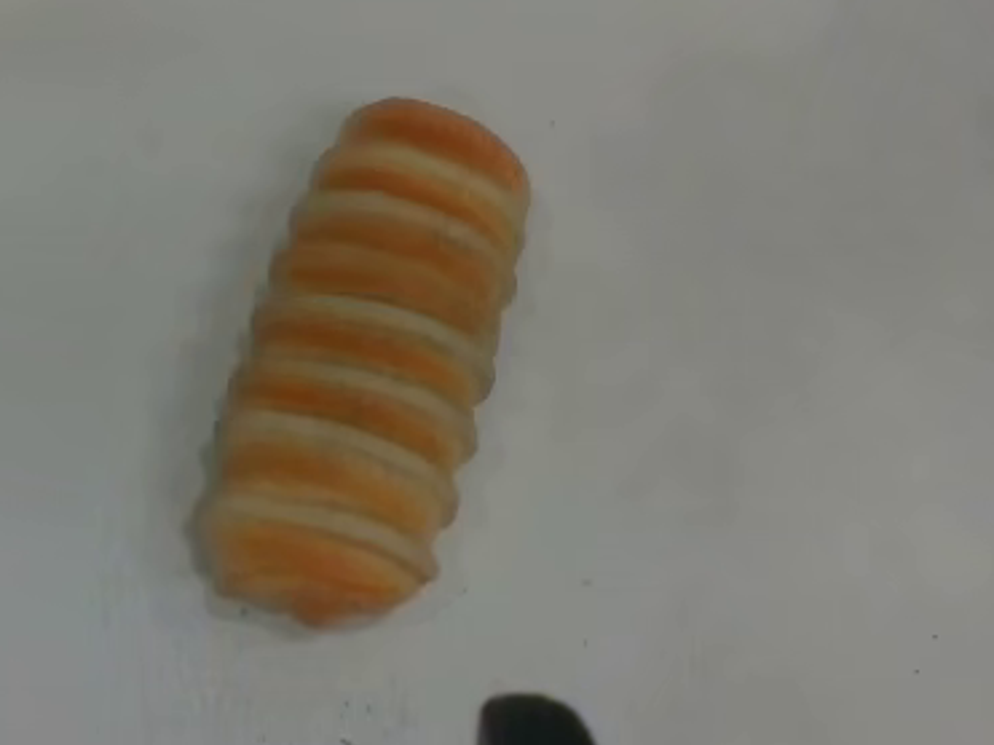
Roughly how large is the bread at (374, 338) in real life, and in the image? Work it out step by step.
Physical span ~ 14.5 cm
Edge pixels: (291, 619), (443, 107)
Apparent span = sqrt((443 - 291)**2 + (619 - 107)**2) = 534 px
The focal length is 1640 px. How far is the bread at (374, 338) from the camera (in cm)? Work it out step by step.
Depth = focal length * physical span / apparent span = 1640 * 14.5 / 534 = 44.5 cm
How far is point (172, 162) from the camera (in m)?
0.465
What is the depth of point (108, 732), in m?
0.405
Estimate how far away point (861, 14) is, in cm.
51.4
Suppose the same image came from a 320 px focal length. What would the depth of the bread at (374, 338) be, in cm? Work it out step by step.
Depth = focal length * physical span / apparent span = 320 * 14.5 / 534 = 8.7 cm
